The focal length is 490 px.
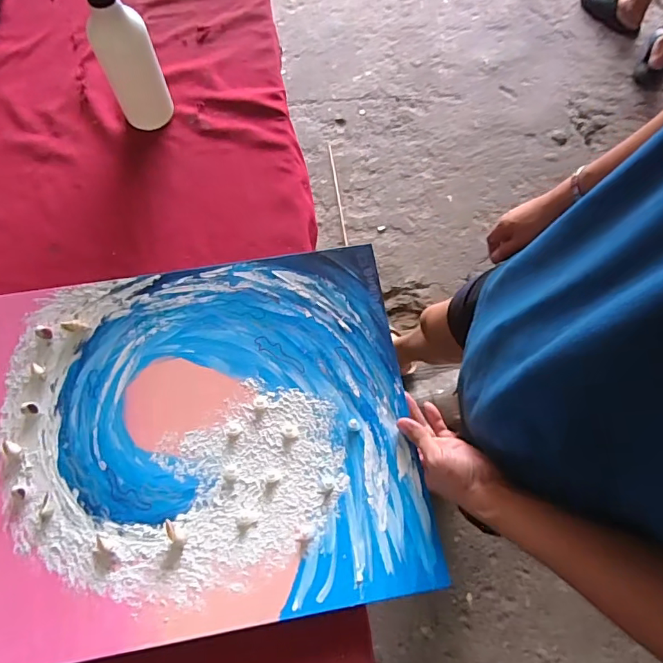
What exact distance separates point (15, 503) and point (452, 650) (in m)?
1.077

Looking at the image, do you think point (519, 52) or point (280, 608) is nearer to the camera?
point (280, 608)

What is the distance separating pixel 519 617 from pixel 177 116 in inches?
51.86

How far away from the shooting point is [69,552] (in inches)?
20.21

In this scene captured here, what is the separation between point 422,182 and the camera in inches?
62.42

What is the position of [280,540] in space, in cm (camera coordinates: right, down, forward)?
(-5.5, 22.0, 52.7)

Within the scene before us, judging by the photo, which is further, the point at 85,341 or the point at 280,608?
the point at 85,341

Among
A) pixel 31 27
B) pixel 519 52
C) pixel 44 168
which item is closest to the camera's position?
pixel 44 168

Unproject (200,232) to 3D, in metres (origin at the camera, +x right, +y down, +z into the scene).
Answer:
(-0.173, -0.131, 0.640)

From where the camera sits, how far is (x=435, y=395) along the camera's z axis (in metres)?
1.344

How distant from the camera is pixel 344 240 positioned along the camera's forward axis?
1.527 meters

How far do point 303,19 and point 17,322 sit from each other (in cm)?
167.9

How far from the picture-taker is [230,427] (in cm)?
56.2

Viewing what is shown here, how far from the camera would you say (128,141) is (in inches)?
26.61

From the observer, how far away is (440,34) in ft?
5.851

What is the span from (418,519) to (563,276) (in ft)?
0.975

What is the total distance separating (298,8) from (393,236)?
0.995 m

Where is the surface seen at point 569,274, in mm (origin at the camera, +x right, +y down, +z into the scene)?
(194, -47, 409)

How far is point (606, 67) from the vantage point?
1.790 metres

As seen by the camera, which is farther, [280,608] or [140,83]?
[140,83]

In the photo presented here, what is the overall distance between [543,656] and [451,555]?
0.295 meters

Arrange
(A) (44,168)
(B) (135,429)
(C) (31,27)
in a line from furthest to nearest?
(C) (31,27) → (A) (44,168) → (B) (135,429)

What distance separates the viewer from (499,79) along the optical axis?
1.732 m
